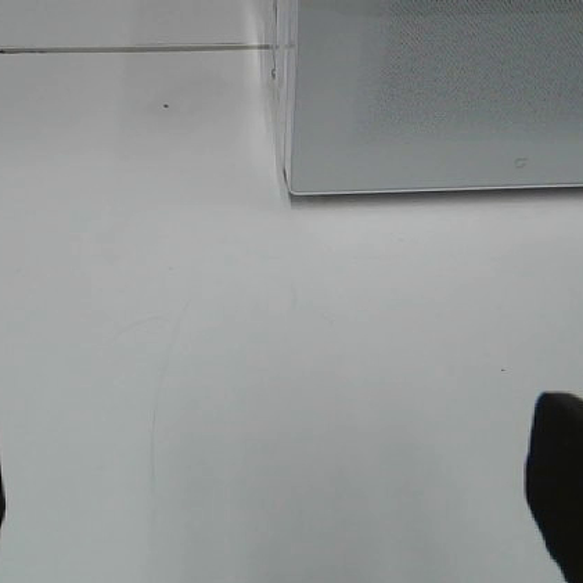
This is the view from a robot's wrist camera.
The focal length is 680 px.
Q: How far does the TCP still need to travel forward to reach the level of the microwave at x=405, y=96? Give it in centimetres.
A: 39.6 centimetres
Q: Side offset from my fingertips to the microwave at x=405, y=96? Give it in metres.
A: 0.103 metres right
